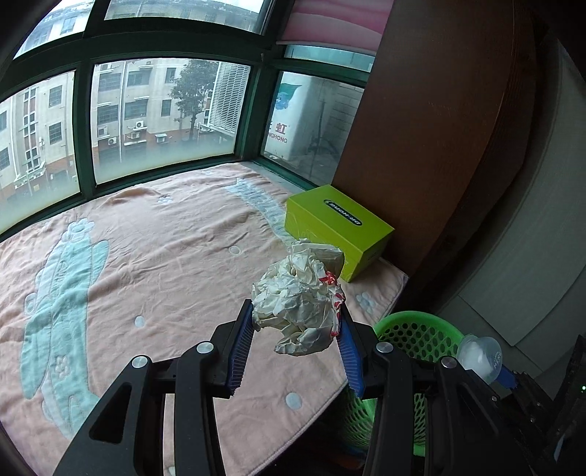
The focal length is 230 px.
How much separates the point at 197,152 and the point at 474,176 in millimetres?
847

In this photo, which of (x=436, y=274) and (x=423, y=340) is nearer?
(x=423, y=340)

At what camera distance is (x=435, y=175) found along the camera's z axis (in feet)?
1.260

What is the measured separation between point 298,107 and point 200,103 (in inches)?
18.89

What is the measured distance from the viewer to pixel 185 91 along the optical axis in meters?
0.527

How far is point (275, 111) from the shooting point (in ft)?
3.194

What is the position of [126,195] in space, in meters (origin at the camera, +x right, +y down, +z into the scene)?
(-0.462, -0.150, 0.490)

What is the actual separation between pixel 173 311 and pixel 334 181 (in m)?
0.469

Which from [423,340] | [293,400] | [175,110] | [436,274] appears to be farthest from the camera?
[436,274]

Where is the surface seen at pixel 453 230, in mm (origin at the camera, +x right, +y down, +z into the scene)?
(568, -65, 648)

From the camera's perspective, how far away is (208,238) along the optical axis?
450 millimetres

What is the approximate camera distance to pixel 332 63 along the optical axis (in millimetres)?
530

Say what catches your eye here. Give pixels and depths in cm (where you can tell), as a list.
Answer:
- basket [418, 333]: 37.5 cm
- cup [480, 353]
- crumpled white paper wad [299, 297]: 9.8 cm

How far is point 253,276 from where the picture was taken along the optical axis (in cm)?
40.4

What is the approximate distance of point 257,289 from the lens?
117mm

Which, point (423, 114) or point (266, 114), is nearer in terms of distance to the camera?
point (423, 114)

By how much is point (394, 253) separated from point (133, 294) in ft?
1.841

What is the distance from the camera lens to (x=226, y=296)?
35.6 cm
